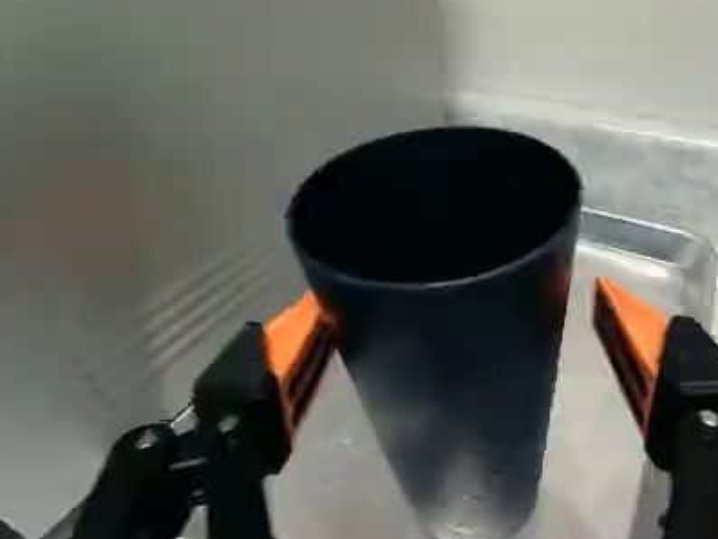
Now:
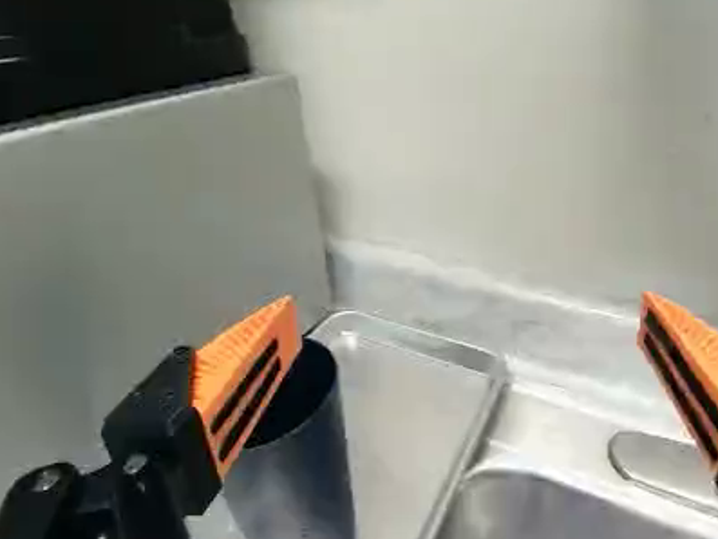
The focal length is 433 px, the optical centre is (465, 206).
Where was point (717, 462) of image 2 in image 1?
on the gripper
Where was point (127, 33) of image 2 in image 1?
out of view
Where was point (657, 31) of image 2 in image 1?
out of view
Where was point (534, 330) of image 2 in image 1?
out of view
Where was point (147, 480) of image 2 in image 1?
on the gripper
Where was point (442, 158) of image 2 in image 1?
out of view
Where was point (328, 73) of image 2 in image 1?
out of view
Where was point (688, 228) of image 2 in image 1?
out of view
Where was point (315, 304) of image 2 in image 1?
hidden
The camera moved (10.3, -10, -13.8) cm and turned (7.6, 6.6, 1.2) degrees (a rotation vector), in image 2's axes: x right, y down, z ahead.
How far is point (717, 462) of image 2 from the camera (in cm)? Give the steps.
Same point in image 1: it moves with the camera, so can't triangulate
Estimated depth ~ 12.5 cm
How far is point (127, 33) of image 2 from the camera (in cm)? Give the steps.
Same point in image 1: out of view, so can't triangulate
Estimated depth ~ 31.1 cm
